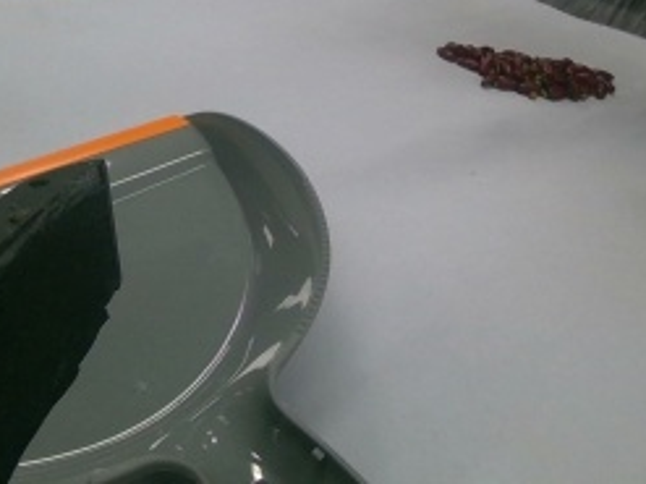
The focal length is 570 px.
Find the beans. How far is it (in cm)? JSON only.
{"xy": [529, 71], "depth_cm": 37.4}
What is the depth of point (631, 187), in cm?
29.0
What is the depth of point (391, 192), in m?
0.256
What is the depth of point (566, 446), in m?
0.172
